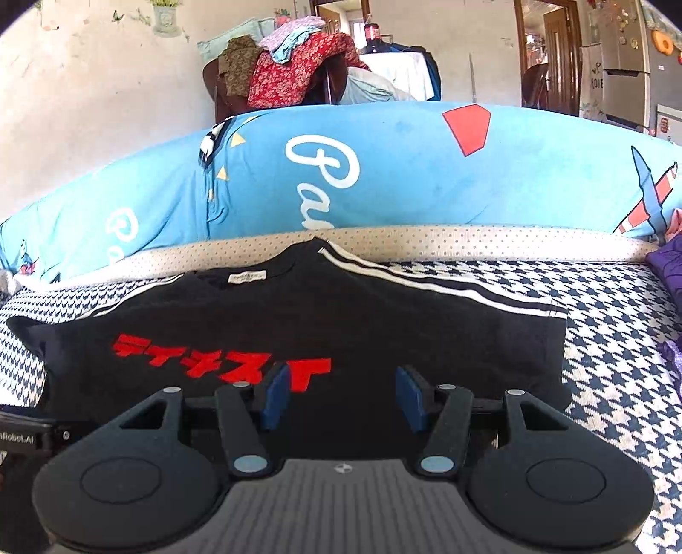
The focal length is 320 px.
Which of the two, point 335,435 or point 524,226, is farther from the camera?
point 524,226

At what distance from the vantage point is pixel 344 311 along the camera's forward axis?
0.263 metres

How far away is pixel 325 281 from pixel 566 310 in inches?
8.97

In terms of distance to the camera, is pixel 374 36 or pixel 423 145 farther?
pixel 374 36

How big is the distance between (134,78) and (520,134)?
133.0 cm

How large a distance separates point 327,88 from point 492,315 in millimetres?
1153

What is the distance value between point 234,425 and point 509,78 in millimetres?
4107

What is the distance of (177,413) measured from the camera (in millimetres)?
70

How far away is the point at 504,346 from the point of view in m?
0.215

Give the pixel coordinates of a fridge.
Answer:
(627, 64)

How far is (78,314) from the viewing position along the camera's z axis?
0.345m

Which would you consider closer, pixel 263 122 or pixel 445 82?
pixel 263 122

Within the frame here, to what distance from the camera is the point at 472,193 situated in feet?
1.059

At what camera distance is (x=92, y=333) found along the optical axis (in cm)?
26.1

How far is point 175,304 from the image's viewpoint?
0.303m

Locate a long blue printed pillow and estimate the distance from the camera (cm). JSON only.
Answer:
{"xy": [384, 171], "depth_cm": 33.0}

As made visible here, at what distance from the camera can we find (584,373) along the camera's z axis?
0.192 meters

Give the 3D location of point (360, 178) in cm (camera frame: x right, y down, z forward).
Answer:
(2.0, -13.0, 33.6)

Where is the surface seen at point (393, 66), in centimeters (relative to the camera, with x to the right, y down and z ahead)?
(24.4, -110.0, 122.3)
